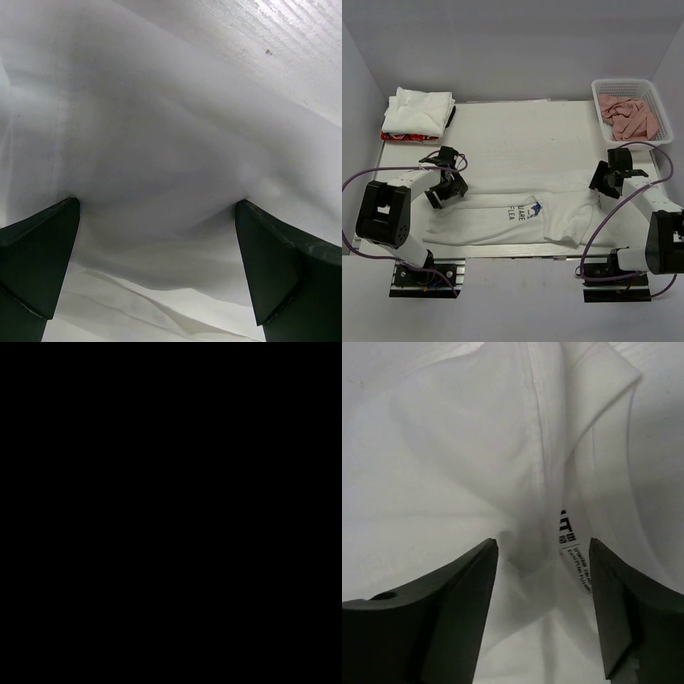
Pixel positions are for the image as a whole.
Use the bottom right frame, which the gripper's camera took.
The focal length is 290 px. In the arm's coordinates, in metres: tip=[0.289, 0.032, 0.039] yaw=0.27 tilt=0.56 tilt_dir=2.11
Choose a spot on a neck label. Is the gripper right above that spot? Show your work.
Neck label: pixel (572, 546)
Spot straight below the gripper: (551, 528)
Gap right in the image ≈ 0.013 m
Gap up in the image ≈ -0.014 m
Image right, in the arm's axes = (cos(yaw), sin(yaw)) = (cos(0.27), sin(0.27)) = (0.964, 0.267)
Image up, in the arm's axes = (-sin(yaw), cos(yaw)) = (-0.267, 0.964)
Move = gap right × image right + gap up × image up = 0.013 × (0.964, 0.267) + (-0.014) × (-0.267, 0.964) = (0.016, -0.010) m
Goal = tip + move = (0.289, 0.032) + (0.016, -0.010) = (0.305, 0.022) m
Distance to move = √(0.016² + (-0.010)²) = 0.019 m
Lined up (within 0.02 m)? 0.019 < 0.02, so yes
